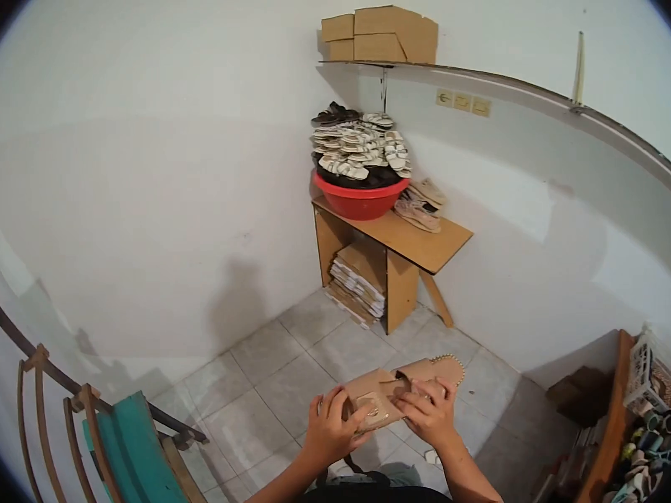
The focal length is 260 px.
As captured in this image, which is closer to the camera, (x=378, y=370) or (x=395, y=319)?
(x=378, y=370)

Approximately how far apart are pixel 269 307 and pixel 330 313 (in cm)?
40.1

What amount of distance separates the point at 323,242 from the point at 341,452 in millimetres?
1374

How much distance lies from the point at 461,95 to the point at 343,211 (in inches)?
30.53

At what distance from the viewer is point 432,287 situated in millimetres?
1502

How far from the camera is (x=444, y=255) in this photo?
3.384ft

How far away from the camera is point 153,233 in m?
1.22

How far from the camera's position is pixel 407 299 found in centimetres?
148.0

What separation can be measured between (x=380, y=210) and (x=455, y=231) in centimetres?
38.2

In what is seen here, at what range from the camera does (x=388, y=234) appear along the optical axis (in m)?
1.15

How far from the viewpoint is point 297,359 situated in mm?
1455

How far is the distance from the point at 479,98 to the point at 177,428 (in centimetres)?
198.8

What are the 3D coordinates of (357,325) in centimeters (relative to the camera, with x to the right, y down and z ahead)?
(13.5, 47.0, 158.1)

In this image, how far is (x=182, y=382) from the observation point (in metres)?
1.26

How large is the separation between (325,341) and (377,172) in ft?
3.42

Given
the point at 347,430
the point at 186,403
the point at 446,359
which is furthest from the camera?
the point at 186,403

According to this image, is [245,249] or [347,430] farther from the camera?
[245,249]

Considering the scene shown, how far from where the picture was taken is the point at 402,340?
1.48 metres

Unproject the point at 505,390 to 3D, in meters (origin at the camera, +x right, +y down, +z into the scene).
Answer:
(1.001, 0.831, 1.112)

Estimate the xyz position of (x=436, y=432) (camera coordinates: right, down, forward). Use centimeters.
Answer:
(15.0, 27.4, 29.5)

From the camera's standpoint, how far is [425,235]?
111.5 cm

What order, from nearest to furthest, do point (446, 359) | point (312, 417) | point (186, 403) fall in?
point (312, 417)
point (446, 359)
point (186, 403)
